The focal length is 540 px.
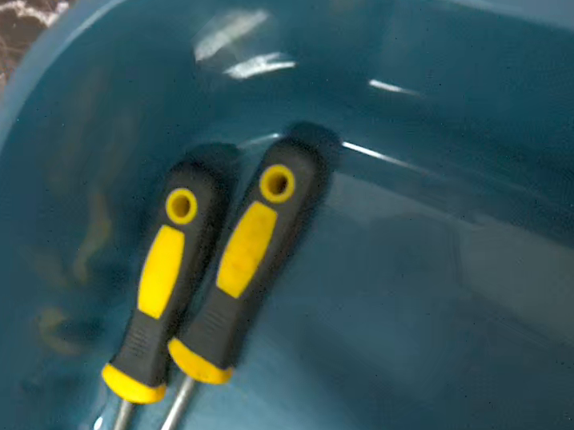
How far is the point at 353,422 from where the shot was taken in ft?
0.446

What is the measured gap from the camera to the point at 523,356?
130mm

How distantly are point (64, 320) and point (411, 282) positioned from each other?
0.084 m

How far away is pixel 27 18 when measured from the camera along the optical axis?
16.7 centimetres

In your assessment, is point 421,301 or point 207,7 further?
point 421,301

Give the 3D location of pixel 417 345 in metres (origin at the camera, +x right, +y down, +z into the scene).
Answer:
(0.029, 0.029, 0.134)

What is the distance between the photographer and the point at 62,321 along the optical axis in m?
0.122

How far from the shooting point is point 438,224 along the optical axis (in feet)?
0.444

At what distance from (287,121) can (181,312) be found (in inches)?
2.08

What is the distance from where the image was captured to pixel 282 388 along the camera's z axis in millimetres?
140

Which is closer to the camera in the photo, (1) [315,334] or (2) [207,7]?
(2) [207,7]

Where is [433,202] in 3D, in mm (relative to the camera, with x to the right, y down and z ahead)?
(33, -3, 136)

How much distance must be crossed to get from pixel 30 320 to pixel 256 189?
0.060m

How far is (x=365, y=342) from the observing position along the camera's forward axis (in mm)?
136

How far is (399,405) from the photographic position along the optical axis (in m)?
0.134

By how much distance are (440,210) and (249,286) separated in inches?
1.88
